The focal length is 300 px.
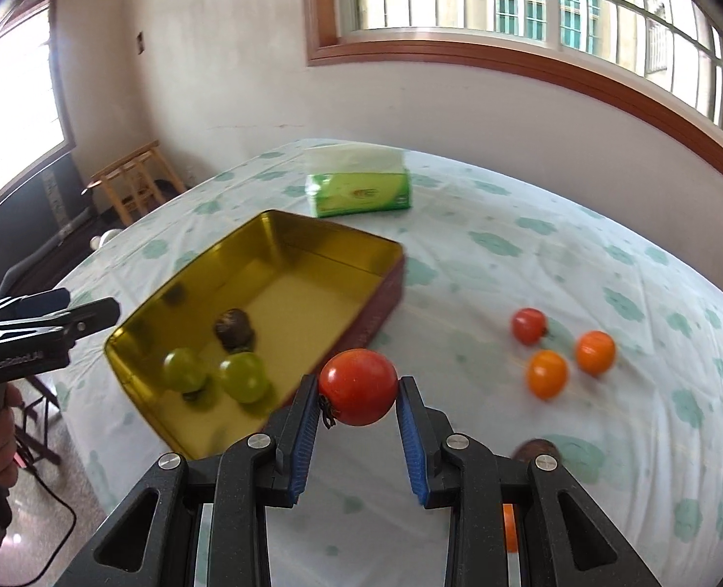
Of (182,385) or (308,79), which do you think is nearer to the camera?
(182,385)

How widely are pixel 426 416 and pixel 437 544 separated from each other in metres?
0.120

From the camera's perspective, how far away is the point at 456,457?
0.229 ft

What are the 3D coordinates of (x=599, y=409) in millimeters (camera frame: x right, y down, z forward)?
(200, 94, 179)

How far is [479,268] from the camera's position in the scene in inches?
12.14

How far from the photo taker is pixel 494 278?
0.298 meters

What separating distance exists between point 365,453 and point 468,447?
0.411 feet

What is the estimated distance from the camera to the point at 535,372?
0.190 metres

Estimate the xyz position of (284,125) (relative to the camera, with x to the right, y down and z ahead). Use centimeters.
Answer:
(-30.7, -68.8, 106.5)

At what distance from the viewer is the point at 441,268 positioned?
310 millimetres

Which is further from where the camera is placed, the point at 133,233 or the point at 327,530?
the point at 133,233

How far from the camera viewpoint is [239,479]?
2.33 inches

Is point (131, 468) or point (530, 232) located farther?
point (530, 232)

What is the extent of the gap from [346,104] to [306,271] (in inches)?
31.92

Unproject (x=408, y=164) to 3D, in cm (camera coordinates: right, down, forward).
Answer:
(9.1, -25.1, 54.2)

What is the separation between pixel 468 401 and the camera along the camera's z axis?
202 millimetres

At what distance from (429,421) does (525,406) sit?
15.4cm

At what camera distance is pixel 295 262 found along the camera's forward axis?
1.066 ft

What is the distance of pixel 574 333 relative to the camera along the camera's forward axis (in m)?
0.238

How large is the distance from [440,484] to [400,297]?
0.217 m

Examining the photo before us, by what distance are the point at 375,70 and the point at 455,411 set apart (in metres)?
0.923

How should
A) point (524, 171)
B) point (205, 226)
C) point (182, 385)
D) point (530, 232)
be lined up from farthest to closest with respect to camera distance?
point (524, 171) → point (205, 226) → point (530, 232) → point (182, 385)

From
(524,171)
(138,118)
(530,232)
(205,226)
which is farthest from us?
(138,118)
